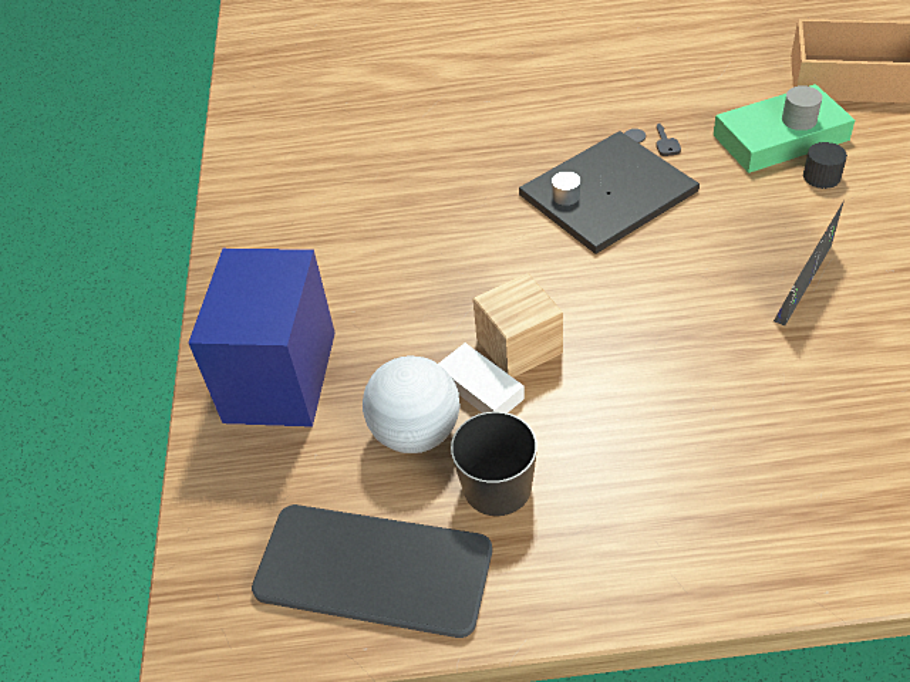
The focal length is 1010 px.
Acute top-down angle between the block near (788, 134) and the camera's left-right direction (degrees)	21
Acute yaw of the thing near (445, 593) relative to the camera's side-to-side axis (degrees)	13
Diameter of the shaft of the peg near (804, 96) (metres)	0.030
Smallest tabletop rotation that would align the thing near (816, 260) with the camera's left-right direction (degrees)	57
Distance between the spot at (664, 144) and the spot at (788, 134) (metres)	0.105
